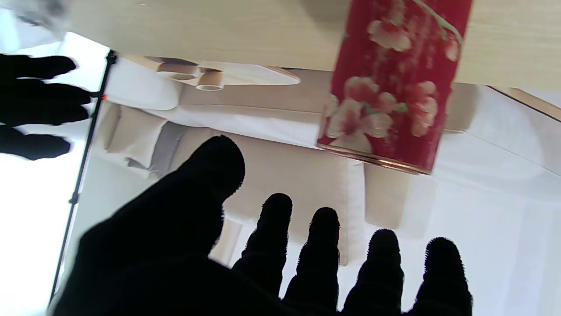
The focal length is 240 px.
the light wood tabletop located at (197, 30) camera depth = 44.5 centimeters
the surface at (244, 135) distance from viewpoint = 64.7 centimeters
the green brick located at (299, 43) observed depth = not found
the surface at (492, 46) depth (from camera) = 27.2 centimeters
